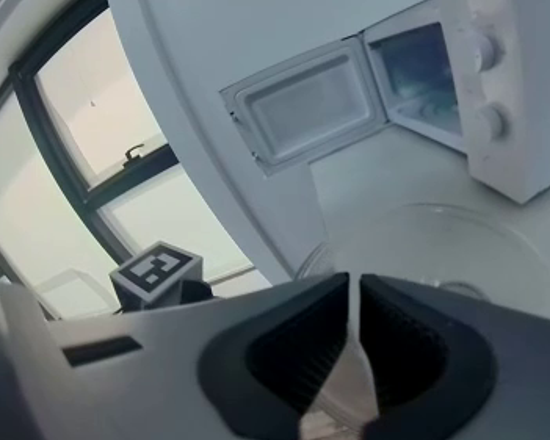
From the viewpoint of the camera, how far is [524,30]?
70 mm

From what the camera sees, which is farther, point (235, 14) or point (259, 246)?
point (259, 246)

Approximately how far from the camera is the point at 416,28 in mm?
222

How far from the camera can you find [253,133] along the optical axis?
1.744 feet

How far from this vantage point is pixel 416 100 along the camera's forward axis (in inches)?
17.60

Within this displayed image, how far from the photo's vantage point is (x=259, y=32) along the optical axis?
0.59 meters

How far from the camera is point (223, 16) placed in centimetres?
57.5

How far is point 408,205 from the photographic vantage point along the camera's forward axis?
297 millimetres

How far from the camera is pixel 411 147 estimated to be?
1.290 feet

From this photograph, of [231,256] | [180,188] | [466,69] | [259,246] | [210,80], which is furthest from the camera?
[231,256]

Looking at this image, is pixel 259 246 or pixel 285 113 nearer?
pixel 285 113

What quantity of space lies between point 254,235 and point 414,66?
2.674ft

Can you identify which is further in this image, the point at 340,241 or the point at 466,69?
the point at 340,241

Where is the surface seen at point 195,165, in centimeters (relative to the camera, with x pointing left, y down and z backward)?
(27.7, -17.6, -82.0)

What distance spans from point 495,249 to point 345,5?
2.543 ft

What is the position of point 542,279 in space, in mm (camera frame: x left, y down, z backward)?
(-222, 73, -127)

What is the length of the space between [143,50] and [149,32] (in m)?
0.06

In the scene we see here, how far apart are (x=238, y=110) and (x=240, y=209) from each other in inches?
17.95

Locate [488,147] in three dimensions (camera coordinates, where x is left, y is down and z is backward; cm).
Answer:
(-22.6, -6.7, -17.7)

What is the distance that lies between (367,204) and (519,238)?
0.722ft

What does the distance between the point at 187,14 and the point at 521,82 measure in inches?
33.84

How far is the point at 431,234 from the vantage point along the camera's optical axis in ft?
0.80

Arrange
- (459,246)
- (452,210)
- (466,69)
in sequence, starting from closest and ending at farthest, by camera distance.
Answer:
1. (466,69)
2. (459,246)
3. (452,210)
